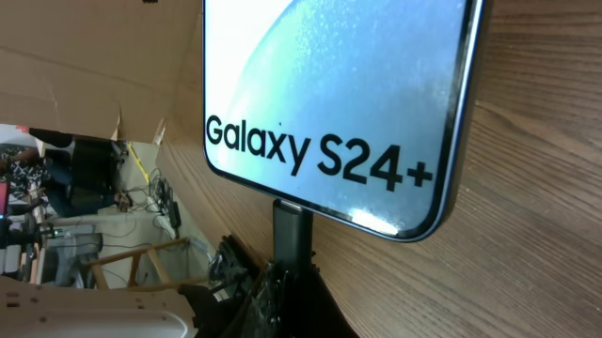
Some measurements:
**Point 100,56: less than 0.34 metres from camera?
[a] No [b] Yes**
a

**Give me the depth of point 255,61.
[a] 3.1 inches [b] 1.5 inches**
a

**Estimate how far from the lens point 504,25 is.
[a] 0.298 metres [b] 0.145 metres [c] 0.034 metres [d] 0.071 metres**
a

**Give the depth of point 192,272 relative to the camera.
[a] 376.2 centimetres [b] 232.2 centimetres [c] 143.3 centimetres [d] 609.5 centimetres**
b

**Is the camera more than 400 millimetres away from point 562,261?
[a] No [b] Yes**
a

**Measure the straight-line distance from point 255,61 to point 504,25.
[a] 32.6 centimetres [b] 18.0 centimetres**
a

